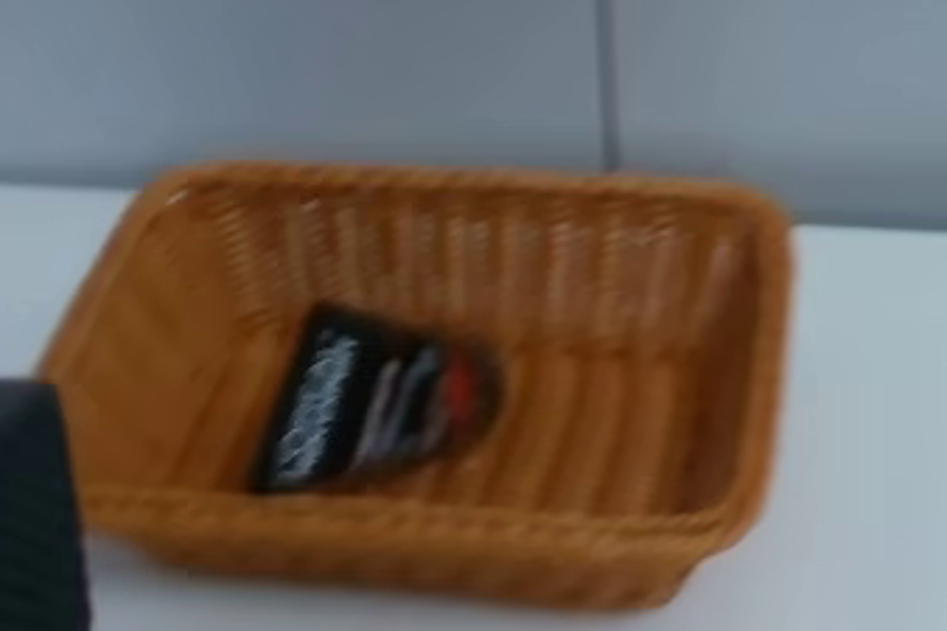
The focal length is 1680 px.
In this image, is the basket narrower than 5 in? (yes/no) no
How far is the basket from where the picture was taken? ~30.2 in
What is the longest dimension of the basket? ~11.6 in
